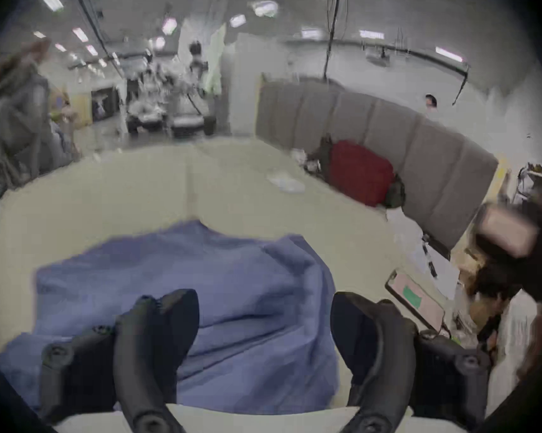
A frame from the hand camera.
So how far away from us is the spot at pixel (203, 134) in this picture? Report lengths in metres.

From the viewpoint of this photo, the spot at pixel (203, 134) is 2.459 metres away.

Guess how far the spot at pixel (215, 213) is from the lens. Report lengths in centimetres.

The spot at pixel (215, 213) is at a depth of 36.5 centimetres.

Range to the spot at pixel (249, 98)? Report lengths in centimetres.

The spot at pixel (249, 98) has a depth from the camera of 258.7 centimetres.

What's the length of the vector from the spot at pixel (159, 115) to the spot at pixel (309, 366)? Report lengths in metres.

The spot at pixel (309, 366) lies at a distance from the spot at pixel (159, 115) of about 3.878 metres.

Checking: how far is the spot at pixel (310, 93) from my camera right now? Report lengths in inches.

The spot at pixel (310, 93) appears at a camera distance of 25.3 inches.

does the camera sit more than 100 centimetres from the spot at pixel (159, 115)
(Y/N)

Y

